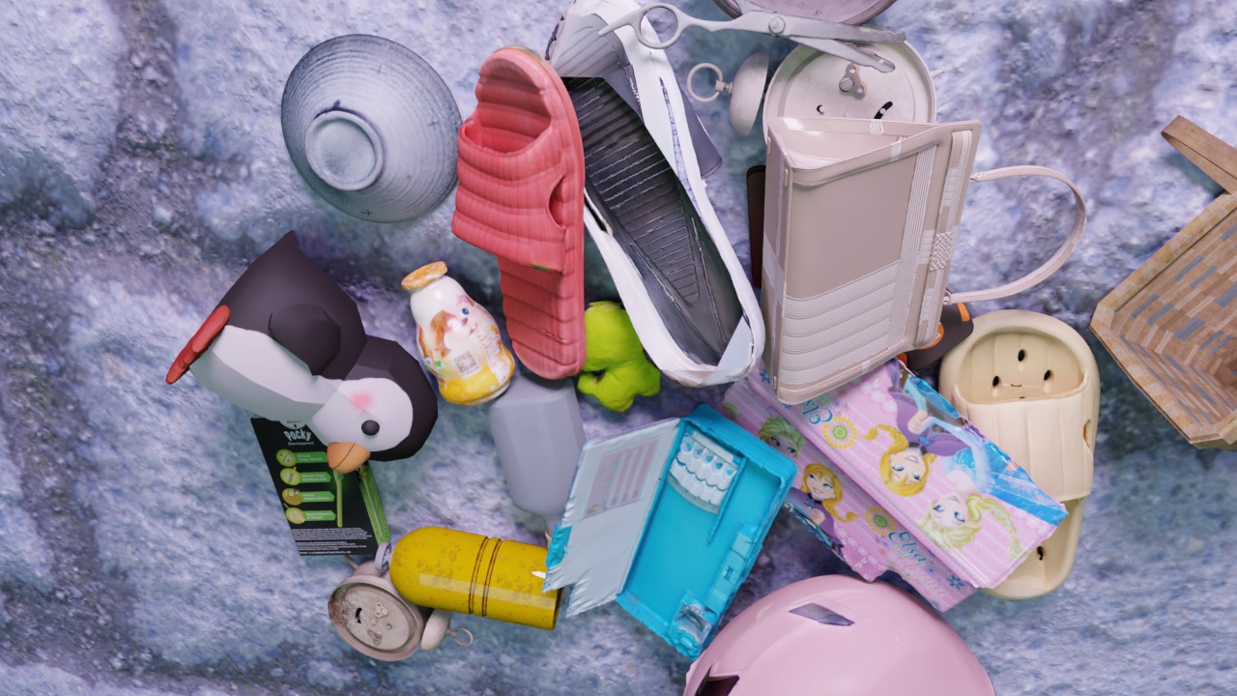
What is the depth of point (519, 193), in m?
0.581
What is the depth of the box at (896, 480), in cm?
63.7
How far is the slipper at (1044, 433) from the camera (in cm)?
65.9
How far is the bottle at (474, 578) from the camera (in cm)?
78.3
